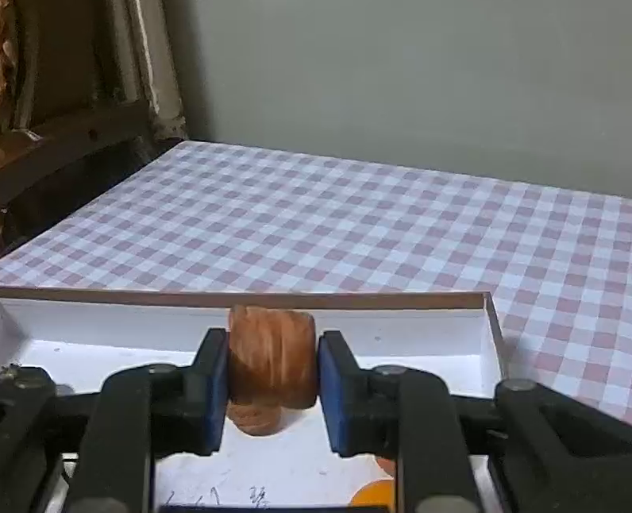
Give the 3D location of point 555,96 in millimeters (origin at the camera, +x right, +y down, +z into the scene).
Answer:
(225, -144, 504)

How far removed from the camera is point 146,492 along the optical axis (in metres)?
0.06

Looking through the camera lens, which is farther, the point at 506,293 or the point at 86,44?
the point at 86,44

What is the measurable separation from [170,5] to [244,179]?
0.926 ft

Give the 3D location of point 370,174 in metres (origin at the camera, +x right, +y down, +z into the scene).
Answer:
(0.054, -0.080, 0.577)

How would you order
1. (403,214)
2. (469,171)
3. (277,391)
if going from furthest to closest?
(469,171), (403,214), (277,391)

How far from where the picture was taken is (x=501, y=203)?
1.629 ft

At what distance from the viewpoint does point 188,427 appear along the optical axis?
97 millimetres

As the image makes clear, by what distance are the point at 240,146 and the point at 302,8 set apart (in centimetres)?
17.8

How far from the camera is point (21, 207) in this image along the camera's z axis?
1.956ft

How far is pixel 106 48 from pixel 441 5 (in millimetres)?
423

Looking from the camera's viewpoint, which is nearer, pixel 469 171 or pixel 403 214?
pixel 403 214

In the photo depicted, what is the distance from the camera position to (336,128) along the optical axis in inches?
25.71

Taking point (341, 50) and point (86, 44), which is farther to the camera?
point (86, 44)

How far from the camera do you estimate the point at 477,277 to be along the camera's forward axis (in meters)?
0.41

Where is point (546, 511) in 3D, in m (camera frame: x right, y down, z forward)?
(0.026, 0.029, 0.058)

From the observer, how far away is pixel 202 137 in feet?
2.54

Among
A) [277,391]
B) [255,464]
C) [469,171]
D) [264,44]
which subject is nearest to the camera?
[277,391]

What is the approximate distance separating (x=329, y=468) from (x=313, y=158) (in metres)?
0.41

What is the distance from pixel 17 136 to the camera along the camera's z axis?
595mm

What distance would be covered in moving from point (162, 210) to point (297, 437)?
1.069ft

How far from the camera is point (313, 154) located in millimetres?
691

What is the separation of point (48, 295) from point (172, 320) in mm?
91
